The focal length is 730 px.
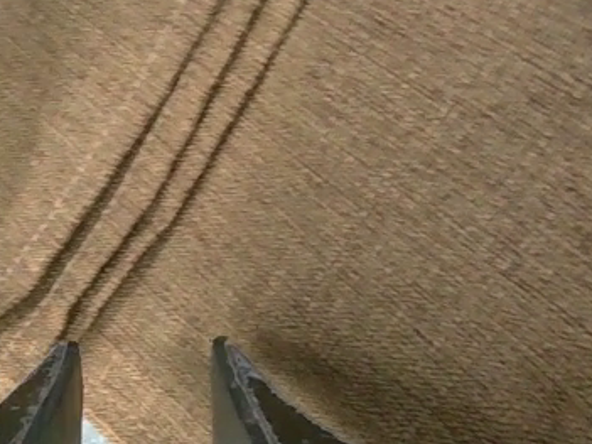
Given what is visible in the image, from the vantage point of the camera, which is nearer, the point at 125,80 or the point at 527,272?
the point at 527,272

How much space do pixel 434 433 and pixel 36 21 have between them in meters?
0.13

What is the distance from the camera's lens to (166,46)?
6.08 inches

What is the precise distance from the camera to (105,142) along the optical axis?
0.529 feet

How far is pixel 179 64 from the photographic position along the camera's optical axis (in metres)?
0.15

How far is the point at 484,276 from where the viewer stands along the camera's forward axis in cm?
13.7

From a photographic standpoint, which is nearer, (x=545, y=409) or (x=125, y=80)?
(x=545, y=409)

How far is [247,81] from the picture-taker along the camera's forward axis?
15.2cm

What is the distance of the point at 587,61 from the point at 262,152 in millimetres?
59

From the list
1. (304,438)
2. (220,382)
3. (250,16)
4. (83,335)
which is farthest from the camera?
(83,335)

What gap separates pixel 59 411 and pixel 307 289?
0.06m

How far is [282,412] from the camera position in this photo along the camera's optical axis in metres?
0.10

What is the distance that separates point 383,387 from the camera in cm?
14.4

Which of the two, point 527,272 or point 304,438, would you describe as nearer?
point 304,438

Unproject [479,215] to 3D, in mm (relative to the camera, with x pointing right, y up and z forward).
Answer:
(31, 1, 137)

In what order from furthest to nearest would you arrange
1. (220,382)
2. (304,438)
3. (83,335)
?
1. (83,335)
2. (220,382)
3. (304,438)

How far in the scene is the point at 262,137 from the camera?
15.3 centimetres

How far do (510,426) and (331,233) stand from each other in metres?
0.05

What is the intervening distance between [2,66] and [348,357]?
0.11 metres

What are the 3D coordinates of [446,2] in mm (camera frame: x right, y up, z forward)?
(25, 38, 138)

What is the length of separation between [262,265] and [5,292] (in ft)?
0.22

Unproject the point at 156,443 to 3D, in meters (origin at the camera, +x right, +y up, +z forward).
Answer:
(-0.033, -0.052, 0.168)

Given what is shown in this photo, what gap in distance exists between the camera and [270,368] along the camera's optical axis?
154 millimetres
